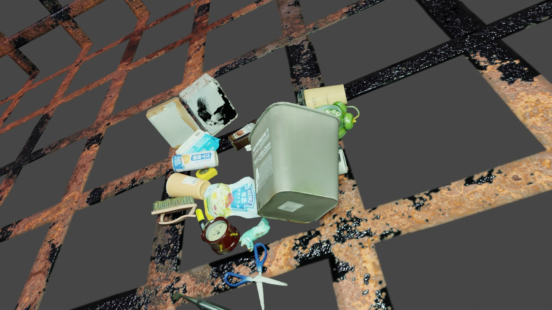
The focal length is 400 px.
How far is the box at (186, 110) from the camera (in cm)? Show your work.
Edges: (160, 134), (224, 92)
Real span across the line of sight: about 26.5 cm
Apparent span = sqrt((224 - 160)^2 + (134 - 92)^2) = 77 px
Distance = focal length * real span / apparent span = 400 * 26.5 / 77 = 137.7 cm
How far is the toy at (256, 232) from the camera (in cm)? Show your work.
Edges: (266, 218), (242, 246)
Real span across the line of sight: about 9.1 cm
Apparent span = sqrt((266 - 242)^2 + (246 - 218)^2) = 37 px
Distance = focal length * real span / apparent span = 400 * 9.1 / 37 = 98.4 cm
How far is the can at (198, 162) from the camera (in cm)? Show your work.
Edges: (171, 164), (218, 157)
Real span across the line of sight: about 14.5 cm
Apparent span = sqrt((218 - 171)^2 + (164 - 157)^2) = 48 px
Distance = focal length * real span / apparent span = 400 * 14.5 / 48 = 120.8 cm
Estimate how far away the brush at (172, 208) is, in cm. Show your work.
Edges: (151, 214), (196, 203)
Real span across the line of sight: about 13.3 cm
Apparent span = sqrt((196 - 151)^2 + (214 - 203)^2) = 46 px
Distance = focal length * real span / apparent span = 400 * 13.3 / 46 = 115.7 cm
